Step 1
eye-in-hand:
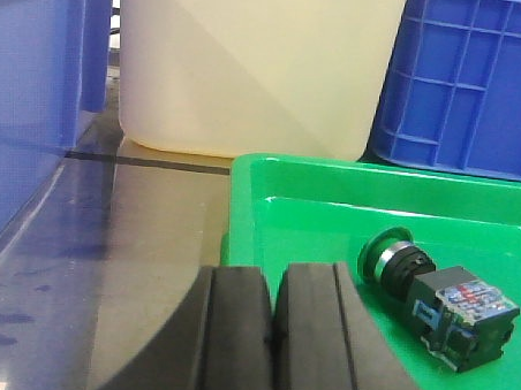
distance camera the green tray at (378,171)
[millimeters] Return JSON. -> {"estimate_mm": 422}
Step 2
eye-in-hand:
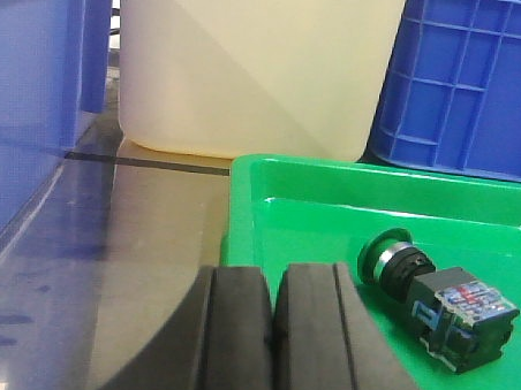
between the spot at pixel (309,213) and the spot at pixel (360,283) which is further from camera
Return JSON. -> {"estimate": "spot at pixel (309,213)"}
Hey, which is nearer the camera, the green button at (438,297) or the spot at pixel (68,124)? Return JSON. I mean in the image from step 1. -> {"estimate": "green button at (438,297)"}
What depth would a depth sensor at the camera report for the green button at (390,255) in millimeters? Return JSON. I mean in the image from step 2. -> {"estimate_mm": 307}
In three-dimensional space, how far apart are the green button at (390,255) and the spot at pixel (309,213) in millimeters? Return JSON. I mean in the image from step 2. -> {"estimate_mm": 106}
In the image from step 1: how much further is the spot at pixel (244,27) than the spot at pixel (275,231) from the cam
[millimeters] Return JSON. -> {"estimate_mm": 57}
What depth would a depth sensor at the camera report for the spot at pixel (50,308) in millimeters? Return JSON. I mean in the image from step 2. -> {"estimate_mm": 272}
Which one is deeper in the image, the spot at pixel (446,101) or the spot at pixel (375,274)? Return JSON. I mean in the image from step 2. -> {"estimate": "spot at pixel (446,101)"}
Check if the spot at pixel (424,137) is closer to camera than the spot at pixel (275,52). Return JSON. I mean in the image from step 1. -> {"estimate": false}
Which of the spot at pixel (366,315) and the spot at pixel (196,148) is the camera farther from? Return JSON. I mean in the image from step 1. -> {"estimate": "spot at pixel (196,148)"}
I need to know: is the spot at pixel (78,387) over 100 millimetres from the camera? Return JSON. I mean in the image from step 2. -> {"estimate": true}
